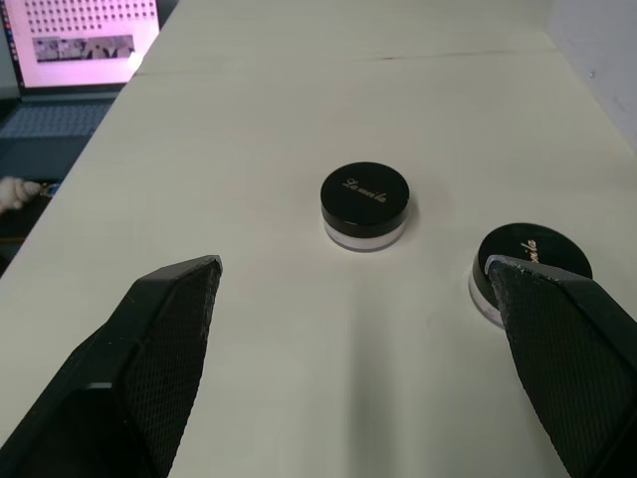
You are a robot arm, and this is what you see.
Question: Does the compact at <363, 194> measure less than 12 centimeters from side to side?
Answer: Yep

